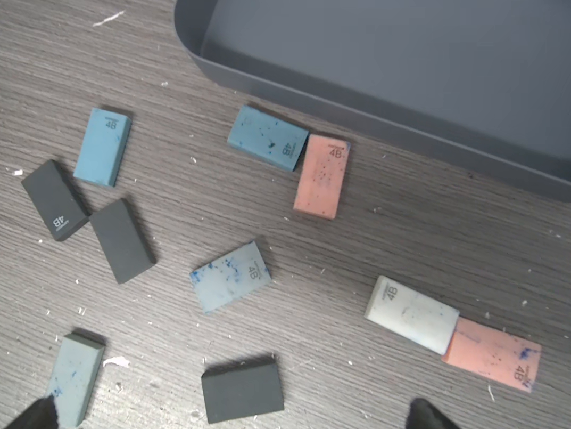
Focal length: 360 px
Need to move the gripper away from the blue eraser at (97, 167) — which way sideways should it go?
Answer:
right
For the gripper to avoid the dark grey storage box at (477, 65), is the correct image-space direction down or up?
Answer:
down
The dark grey storage box at (477, 65) stays where it is. Does the black eraser at (242, 391) need to move up or down in the image to get there?
Answer:
up
Should the gripper translate right or left in the image frame to decrease separation from the dark grey storage box at (477, 65)?
Answer:
right
In image terms, is the needed movement of the dark grey eraser at (61, 209) to the left or to the right to align it with the gripper?
Answer:
right
